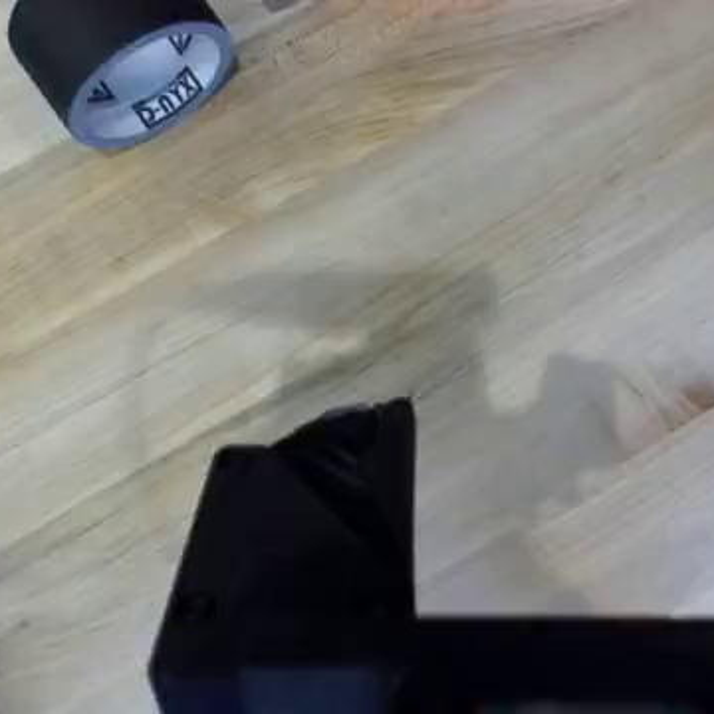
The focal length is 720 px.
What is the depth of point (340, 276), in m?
0.414
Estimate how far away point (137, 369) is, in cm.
40.8
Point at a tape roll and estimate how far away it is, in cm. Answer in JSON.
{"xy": [157, 72], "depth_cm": 40.0}
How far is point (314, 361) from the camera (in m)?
0.413
